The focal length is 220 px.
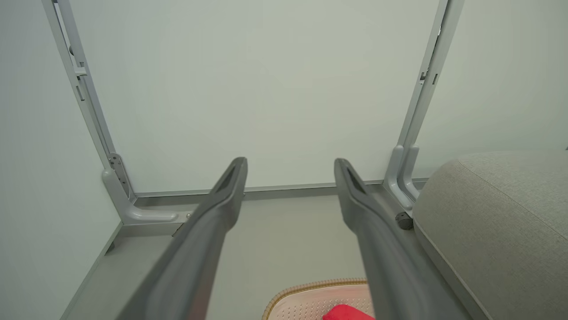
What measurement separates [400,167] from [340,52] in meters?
0.511

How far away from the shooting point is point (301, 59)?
612 millimetres

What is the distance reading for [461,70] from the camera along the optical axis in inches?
27.61

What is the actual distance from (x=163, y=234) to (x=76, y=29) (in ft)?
1.968

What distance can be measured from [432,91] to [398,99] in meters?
0.121

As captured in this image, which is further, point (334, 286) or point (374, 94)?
point (374, 94)

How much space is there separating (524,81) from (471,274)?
2.557ft

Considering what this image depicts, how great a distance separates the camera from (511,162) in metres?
0.488

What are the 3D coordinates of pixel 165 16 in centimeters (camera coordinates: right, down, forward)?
(-28.5, -33.1, 51.3)

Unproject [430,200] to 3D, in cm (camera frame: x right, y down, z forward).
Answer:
(39.7, 12.7, 58.3)

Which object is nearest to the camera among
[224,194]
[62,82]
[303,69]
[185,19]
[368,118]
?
[224,194]

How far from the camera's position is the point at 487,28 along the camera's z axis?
64.3cm

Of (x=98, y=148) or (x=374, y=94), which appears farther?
(x=374, y=94)

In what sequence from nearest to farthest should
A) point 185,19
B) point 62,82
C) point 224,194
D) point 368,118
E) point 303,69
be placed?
point 224,194 → point 62,82 → point 185,19 → point 303,69 → point 368,118

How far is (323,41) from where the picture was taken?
59.8 centimetres

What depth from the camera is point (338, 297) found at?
45.0 cm

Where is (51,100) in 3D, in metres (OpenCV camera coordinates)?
(-0.450, -0.103, 0.398)

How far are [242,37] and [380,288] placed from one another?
622 mm

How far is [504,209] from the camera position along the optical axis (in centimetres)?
41.2

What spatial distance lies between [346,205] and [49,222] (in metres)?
0.571

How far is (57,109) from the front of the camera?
1.352 ft

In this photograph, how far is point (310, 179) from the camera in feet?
2.704

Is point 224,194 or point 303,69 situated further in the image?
point 303,69
